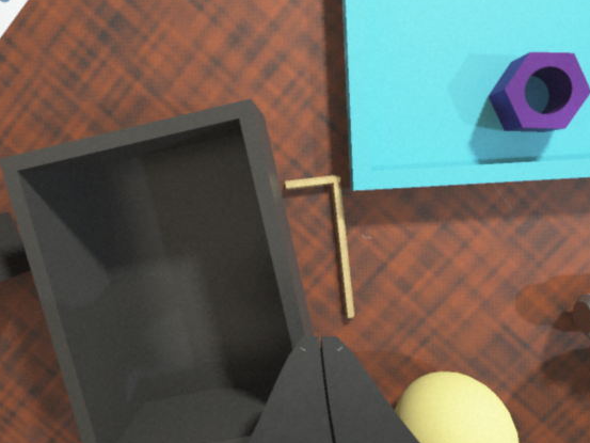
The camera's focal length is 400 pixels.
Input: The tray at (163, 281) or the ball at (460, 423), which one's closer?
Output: ball
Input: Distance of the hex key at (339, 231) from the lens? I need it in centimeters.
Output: 16.2
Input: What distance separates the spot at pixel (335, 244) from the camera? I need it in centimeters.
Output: 16.6
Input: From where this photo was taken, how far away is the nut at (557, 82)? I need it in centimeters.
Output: 14.6
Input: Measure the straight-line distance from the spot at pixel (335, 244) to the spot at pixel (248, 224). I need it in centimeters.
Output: 3.7
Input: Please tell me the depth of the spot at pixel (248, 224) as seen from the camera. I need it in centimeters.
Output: 16.3
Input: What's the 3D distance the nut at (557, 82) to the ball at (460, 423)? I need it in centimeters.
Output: 12.4
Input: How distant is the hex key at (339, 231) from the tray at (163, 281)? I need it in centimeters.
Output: 7.6
